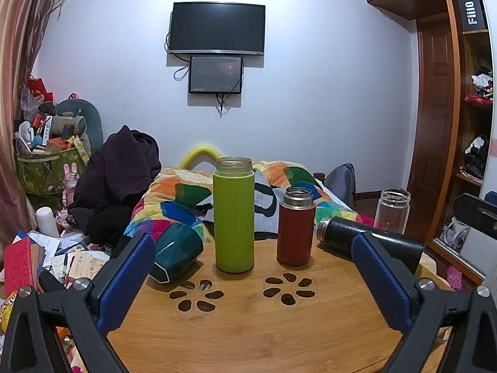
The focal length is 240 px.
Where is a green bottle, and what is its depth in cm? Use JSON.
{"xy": [234, 175], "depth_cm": 32.4}
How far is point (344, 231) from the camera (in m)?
0.392
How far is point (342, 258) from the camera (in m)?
0.391
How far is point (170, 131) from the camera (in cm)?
176.7
